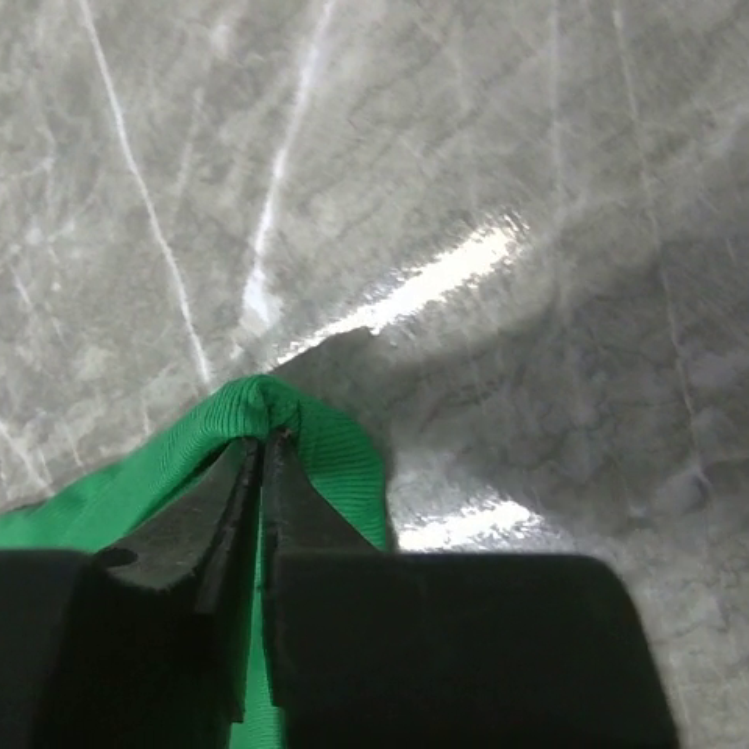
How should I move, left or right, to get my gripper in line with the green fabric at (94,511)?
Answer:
Left, judging by the image.
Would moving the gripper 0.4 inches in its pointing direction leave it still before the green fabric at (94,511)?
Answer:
Yes.
